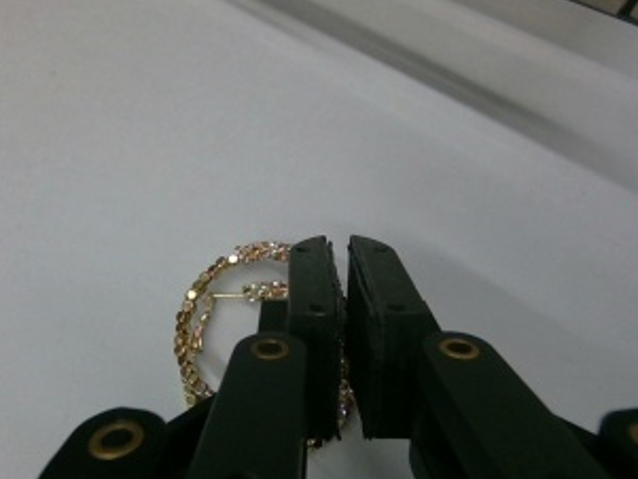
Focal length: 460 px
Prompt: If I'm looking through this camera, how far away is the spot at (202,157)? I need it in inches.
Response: 5.7 in

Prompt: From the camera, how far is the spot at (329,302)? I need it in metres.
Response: 0.081 m

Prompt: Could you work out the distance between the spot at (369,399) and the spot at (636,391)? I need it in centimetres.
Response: 7.4 cm

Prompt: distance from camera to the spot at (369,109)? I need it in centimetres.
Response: 14.8 cm

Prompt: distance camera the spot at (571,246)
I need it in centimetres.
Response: 12.6 cm

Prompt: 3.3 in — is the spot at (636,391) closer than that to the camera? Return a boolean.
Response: false

